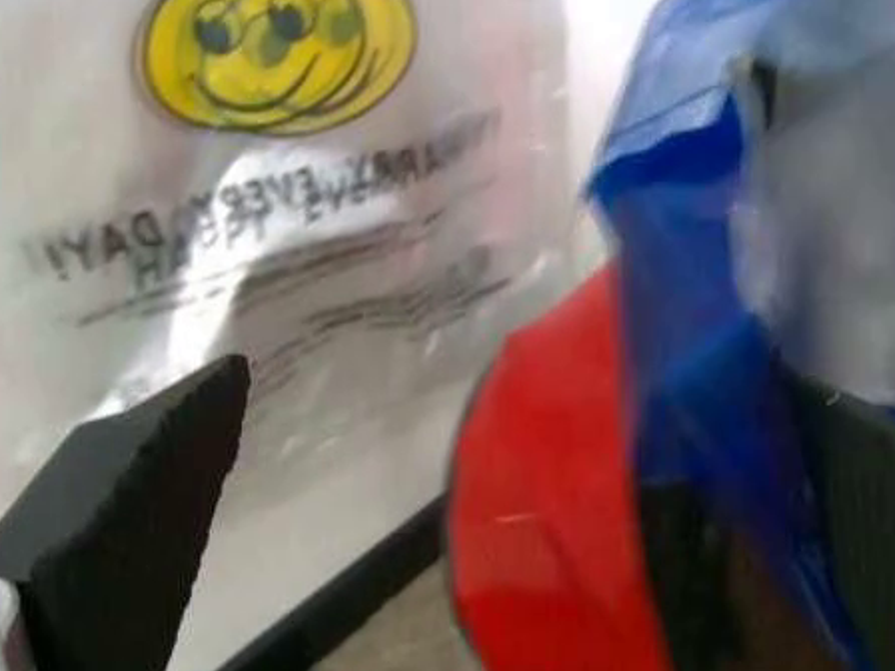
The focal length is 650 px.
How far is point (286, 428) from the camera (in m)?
0.37
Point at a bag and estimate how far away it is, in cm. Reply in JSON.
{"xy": [162, 134], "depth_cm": 30.3}
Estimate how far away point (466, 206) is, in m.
0.39
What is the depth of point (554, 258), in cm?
43.7
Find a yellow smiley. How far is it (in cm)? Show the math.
Pixel: (282, 44)
Opposite edges: (144, 44), (414, 44)
Size in the image = 414 - 144 = 270 px
True size: about 13.0 cm
Depth = focal length * true size / size in the image = 650 * 13.0 / 270 = 31.3 cm
